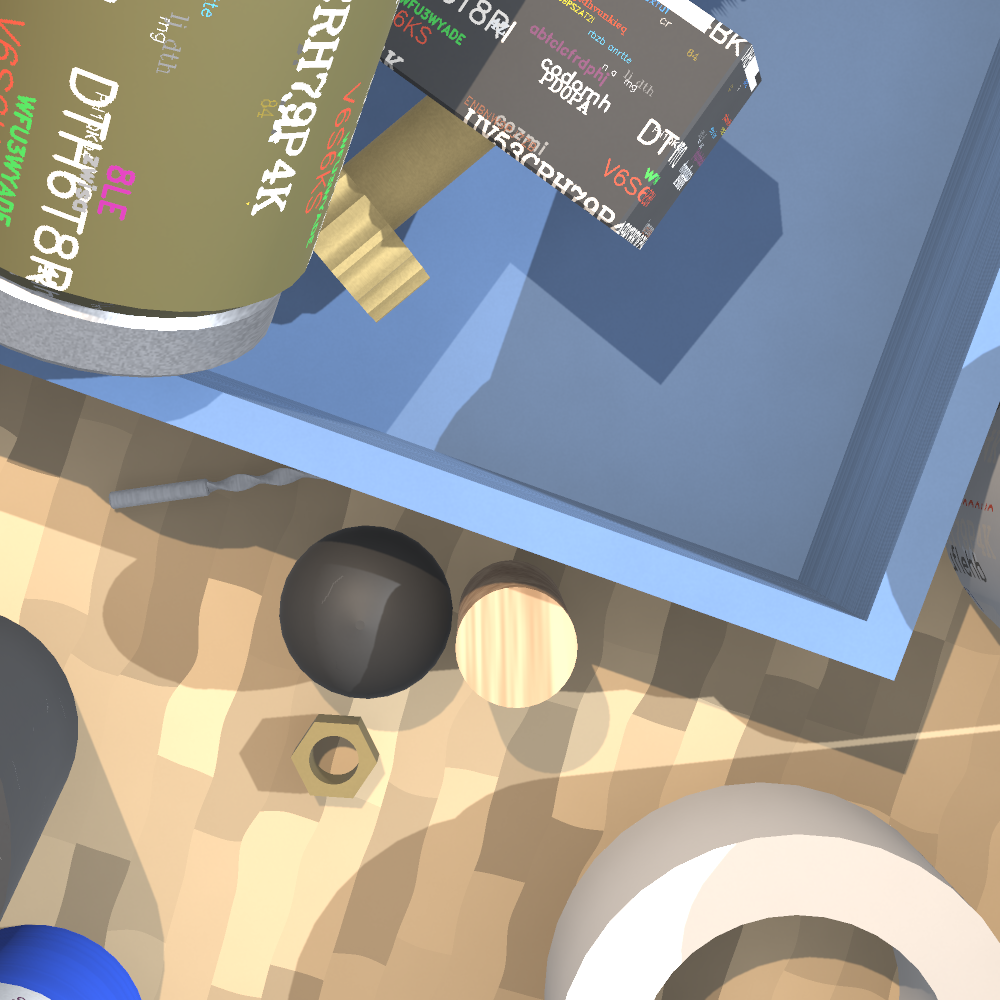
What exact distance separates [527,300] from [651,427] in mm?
46

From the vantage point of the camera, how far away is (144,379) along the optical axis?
326 millimetres

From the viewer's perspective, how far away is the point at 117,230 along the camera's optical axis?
279 mm

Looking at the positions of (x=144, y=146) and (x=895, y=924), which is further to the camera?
(x=895, y=924)

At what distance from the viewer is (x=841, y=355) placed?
1.312ft

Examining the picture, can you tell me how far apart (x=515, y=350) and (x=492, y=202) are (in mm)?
38

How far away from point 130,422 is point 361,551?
7.7 centimetres

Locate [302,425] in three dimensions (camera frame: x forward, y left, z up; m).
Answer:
(0.327, 0.042, 0.016)

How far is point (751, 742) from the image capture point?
0.41m

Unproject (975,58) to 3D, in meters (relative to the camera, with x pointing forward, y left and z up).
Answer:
(0.395, -0.121, 0.113)

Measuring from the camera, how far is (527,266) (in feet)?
1.30

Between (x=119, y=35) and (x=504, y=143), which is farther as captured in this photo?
(x=504, y=143)

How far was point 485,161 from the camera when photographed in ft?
1.30

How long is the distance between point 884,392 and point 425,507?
0.13 meters

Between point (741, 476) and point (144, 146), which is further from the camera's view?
point (741, 476)

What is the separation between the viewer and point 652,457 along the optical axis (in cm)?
40.1

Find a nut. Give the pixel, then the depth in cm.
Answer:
[326, 780], 40.1 cm

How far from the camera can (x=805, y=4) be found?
39.3cm
